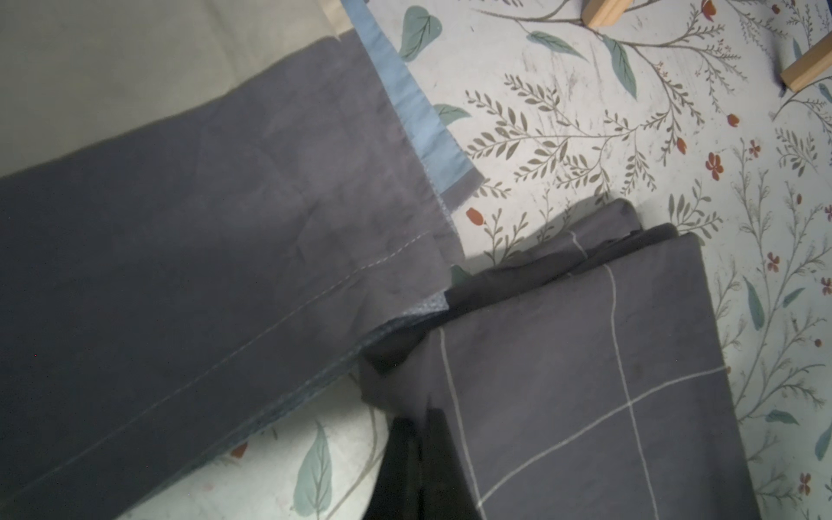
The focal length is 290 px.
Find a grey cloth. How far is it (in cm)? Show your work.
Location: (212, 248)
Endpoints: (124, 135), (251, 429)
Apparent span = √((251 − 124)² + (429 − 135)²) = 320 px
Real span ≈ 9.4 cm
Distance = focal length × real span ÷ apparent span = 290 × 9.4 ÷ 320 = 8.5 cm
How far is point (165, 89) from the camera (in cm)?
9.2
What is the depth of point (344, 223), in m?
0.103
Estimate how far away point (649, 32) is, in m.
0.181
